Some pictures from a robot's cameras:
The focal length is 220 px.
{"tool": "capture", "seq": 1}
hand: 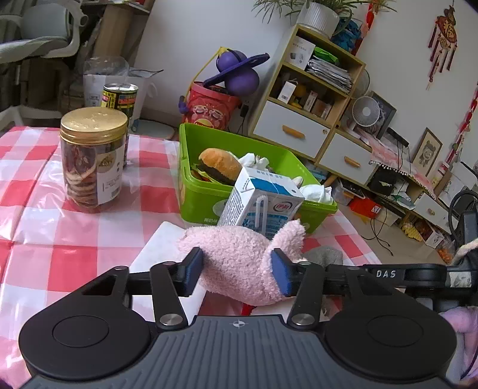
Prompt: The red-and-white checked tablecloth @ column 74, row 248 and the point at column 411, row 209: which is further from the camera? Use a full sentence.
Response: Comparing the point at column 411, row 209 and the red-and-white checked tablecloth @ column 74, row 248, the more distant object is the point at column 411, row 209.

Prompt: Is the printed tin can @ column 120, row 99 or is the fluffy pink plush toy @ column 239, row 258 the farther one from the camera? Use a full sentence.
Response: Between the printed tin can @ column 120, row 99 and the fluffy pink plush toy @ column 239, row 258, the object deeper in the scene is the printed tin can.

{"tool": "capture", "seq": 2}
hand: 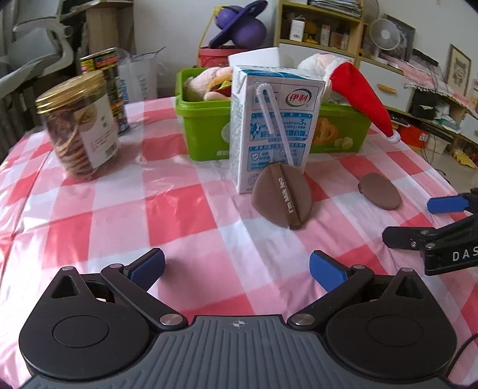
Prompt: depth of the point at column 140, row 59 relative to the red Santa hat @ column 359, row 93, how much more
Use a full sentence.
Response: With the red Santa hat @ column 359, row 93 set to zero depth, the point at column 140, row 59 sits at 28.3 in.

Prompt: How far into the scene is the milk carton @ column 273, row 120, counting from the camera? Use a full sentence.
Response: From the lens, the milk carton @ column 273, row 120 is about 6.2 in away.

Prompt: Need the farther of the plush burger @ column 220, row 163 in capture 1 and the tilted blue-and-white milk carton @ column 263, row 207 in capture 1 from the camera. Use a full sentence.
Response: Of the plush burger @ column 220, row 163 in capture 1 and the tilted blue-and-white milk carton @ column 263, row 207 in capture 1, the camera is farther from the plush burger.

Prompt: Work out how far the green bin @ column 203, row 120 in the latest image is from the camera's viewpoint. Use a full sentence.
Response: The distance from the camera to the green bin @ column 203, row 120 in the latest image is 7.8 in.

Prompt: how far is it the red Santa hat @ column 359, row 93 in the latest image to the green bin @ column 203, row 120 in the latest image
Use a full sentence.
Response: Going straight from the red Santa hat @ column 359, row 93 in the latest image to the green bin @ column 203, row 120 in the latest image covers 6.9 in.

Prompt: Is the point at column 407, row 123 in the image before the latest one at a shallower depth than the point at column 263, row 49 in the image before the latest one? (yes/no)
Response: no

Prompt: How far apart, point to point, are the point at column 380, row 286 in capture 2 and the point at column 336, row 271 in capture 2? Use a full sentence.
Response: The vector from the point at column 380, row 286 in capture 2 to the point at column 336, row 271 in capture 2 has a length of 1.1 in.

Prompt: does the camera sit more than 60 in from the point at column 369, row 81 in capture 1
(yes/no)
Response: no

